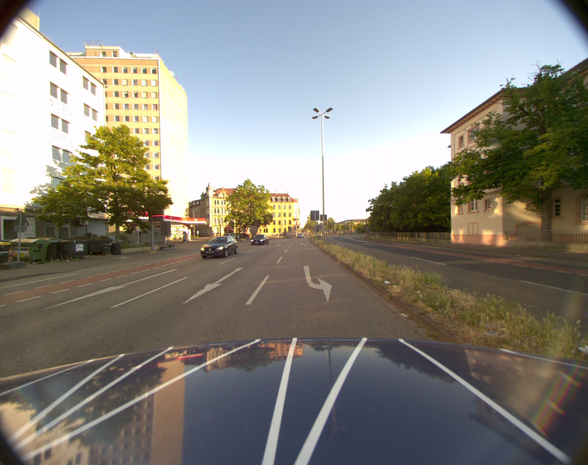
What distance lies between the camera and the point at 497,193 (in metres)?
17.7

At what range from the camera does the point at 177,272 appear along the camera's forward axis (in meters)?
9.51

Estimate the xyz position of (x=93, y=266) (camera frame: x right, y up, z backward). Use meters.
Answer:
(-12.34, -1.93, -12.62)

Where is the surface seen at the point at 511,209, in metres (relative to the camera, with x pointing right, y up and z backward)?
(18.11, 2.09, -17.31)

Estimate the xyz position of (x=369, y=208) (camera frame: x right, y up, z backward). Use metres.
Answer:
(17.01, 6.08, -47.04)

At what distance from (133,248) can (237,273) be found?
1562 cm

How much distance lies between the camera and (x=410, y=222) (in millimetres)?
30347

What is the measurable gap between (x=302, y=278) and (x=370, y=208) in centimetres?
4337

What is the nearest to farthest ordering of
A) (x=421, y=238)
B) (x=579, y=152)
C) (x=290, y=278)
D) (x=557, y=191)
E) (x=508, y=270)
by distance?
(x=290, y=278), (x=508, y=270), (x=579, y=152), (x=557, y=191), (x=421, y=238)

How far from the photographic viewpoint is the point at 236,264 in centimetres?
1145

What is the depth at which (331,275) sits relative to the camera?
7.86m

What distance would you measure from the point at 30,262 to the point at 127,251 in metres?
5.91

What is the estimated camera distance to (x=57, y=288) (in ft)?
23.5

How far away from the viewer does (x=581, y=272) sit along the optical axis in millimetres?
8308

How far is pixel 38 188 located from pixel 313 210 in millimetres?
46813

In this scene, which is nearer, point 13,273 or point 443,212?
point 13,273

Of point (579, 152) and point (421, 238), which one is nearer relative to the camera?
point (579, 152)

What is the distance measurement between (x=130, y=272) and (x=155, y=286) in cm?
432

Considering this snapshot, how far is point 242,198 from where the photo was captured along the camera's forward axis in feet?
174

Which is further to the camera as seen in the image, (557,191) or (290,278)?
(557,191)

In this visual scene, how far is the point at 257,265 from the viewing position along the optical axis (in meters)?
10.9

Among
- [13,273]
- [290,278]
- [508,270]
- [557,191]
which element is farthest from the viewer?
[557,191]

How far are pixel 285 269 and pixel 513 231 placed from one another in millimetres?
20428
